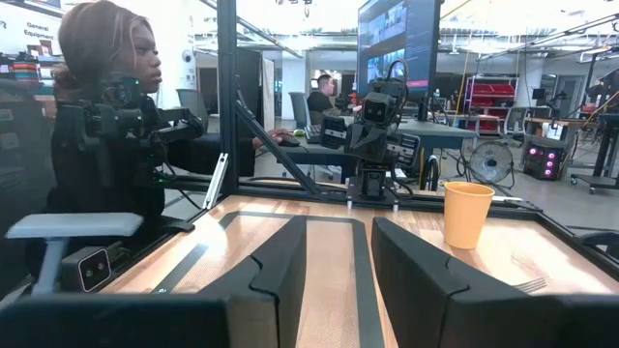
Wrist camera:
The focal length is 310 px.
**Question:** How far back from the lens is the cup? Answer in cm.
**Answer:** Roughly 52.3 cm

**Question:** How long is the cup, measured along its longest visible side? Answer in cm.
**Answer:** Roughly 11.8 cm

